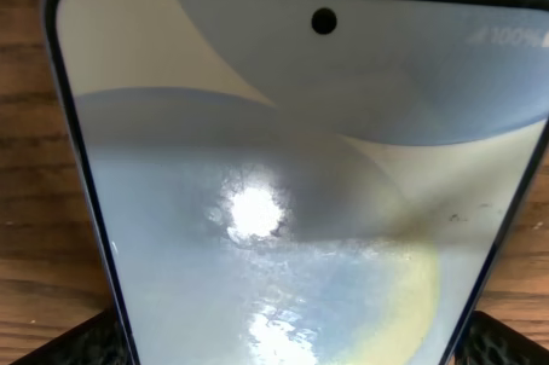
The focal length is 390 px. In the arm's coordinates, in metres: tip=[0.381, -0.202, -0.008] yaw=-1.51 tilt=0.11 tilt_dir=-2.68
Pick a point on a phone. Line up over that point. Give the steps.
Phone: pixel (315, 113)
Spot straight below the gripper: (294, 327)
Error right in the image: about 0.003 m
Error up in the image: about 0.056 m
Image right, in the arm's axes = (cos(yaw), sin(yaw)) = (cos(-1.51), sin(-1.51)) = (0.061, -0.998)
Image up, in the arm's axes = (-sin(yaw), cos(yaw)) = (0.998, 0.061)
Move = error right * image right + error up * image up = 0.003 * (0.061, -0.998) + 0.056 * (0.998, 0.061) = (0.056, 0.000) m
Target = tip + move = (0.381, -0.202) + (0.056, 0.000) = (0.437, -0.202) m
Distance to move = sqrt(0.056^2 + 0.000^2) = 0.056 m
Lined up to begin with (within 0.02 m)? 0.056 >= 0.02, so no
